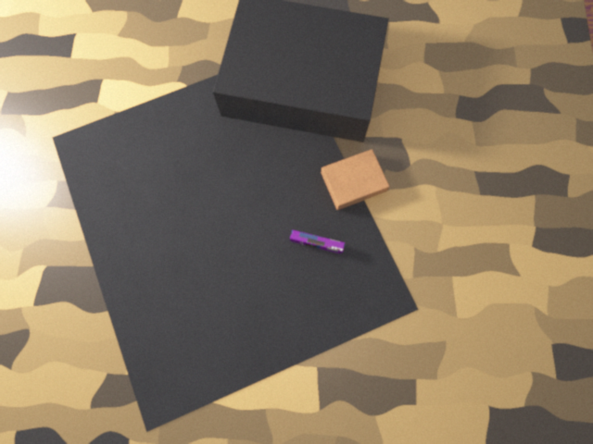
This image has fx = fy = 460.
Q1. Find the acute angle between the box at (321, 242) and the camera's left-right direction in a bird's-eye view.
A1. Approximately 14 degrees

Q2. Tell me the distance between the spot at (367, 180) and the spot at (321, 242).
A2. Approximately 94 mm

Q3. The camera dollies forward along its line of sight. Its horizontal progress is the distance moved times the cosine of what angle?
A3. Approximately 75 degrees

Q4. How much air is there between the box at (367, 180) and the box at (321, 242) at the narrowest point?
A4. Approximately 41 mm

